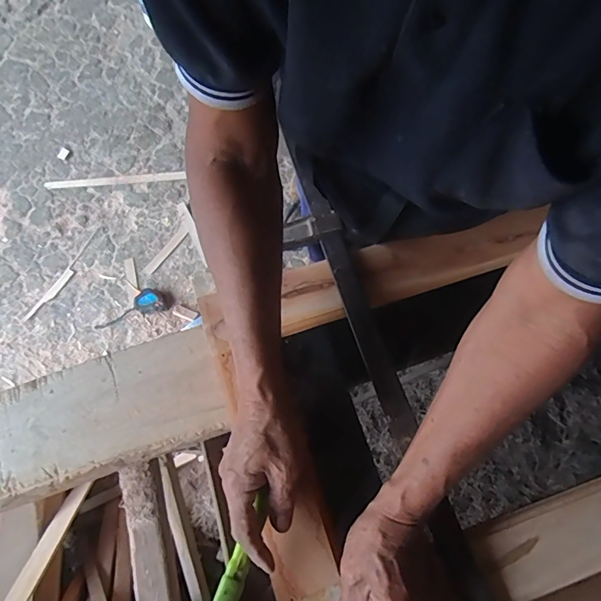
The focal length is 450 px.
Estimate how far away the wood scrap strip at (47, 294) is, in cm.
133.4
